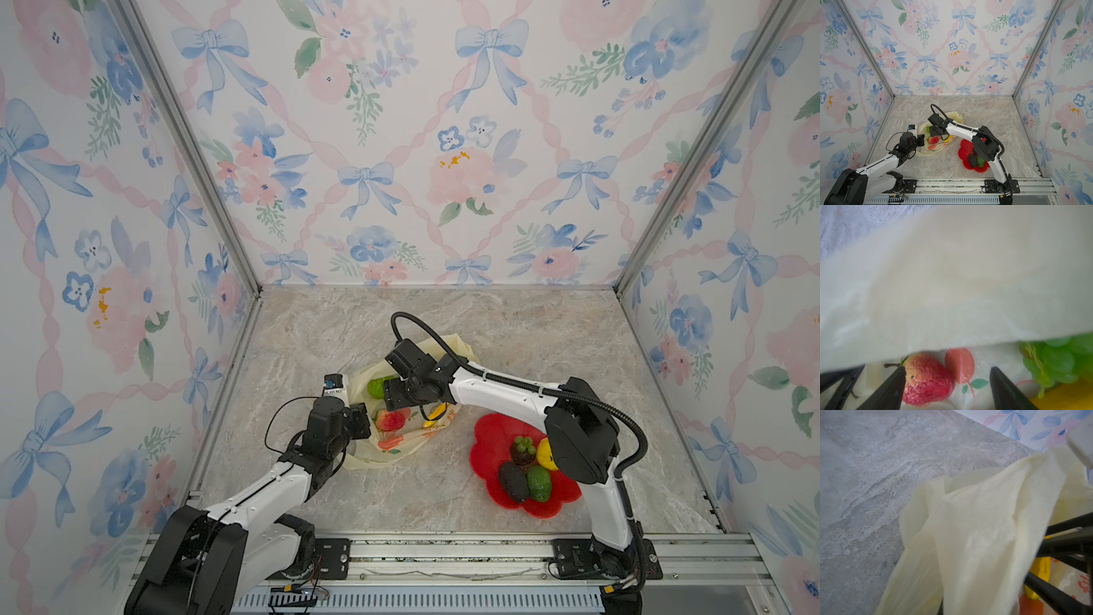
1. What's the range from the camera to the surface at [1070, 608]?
~6.8 centimetres
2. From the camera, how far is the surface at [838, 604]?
~10.7 centimetres
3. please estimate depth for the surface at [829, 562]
~11.6 centimetres
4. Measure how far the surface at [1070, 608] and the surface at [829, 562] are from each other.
~20.5 centimetres
